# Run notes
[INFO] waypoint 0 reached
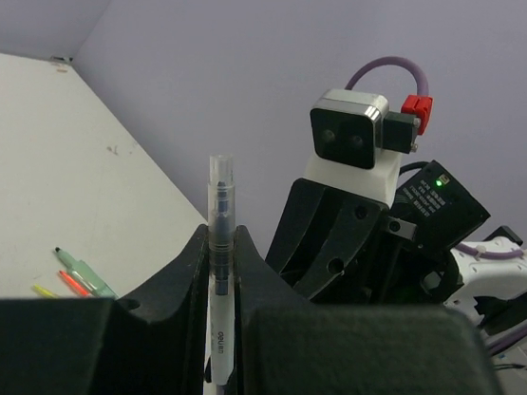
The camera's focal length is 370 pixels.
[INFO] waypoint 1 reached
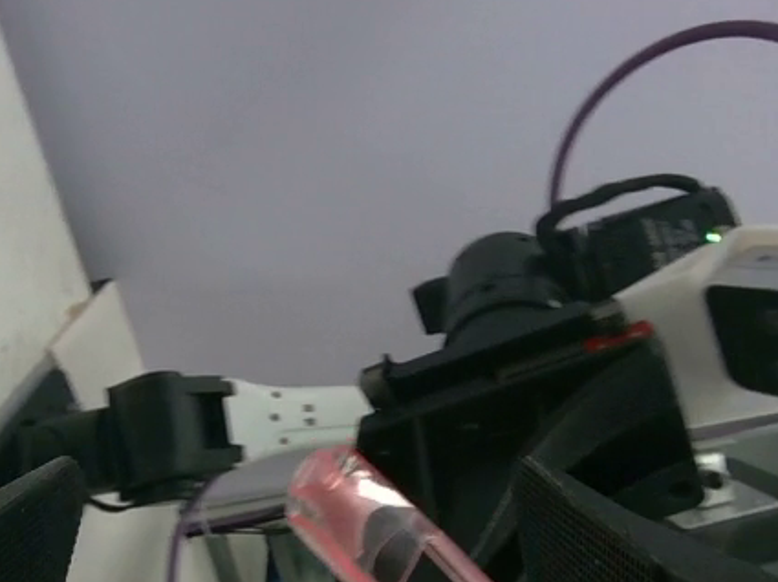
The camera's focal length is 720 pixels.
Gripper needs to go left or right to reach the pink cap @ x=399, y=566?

right

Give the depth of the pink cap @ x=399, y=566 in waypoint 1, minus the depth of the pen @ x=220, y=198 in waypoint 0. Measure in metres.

0.062

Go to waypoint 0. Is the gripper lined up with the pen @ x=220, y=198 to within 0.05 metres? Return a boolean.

True

